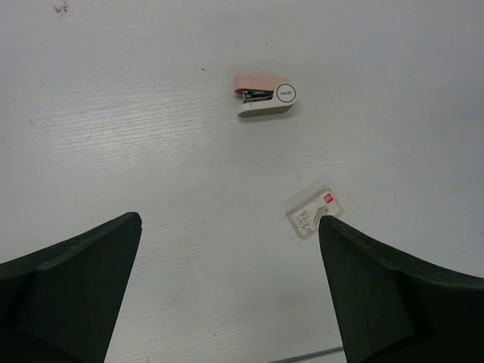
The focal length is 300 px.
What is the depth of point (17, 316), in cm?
6.8
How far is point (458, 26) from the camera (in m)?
0.362
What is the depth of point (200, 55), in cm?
32.7
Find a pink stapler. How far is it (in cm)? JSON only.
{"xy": [268, 94], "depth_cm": 31.2}
